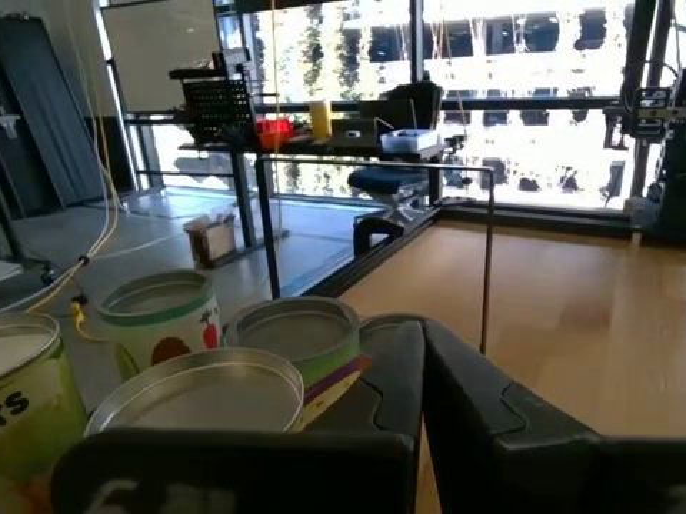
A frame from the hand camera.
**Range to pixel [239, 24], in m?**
3.590 m

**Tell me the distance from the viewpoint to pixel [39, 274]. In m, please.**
2.673 m

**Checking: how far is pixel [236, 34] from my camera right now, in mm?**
3611 mm

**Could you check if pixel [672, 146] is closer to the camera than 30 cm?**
No

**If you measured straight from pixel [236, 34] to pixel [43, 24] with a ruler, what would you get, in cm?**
166.2 cm

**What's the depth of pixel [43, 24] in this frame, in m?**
3.933 m

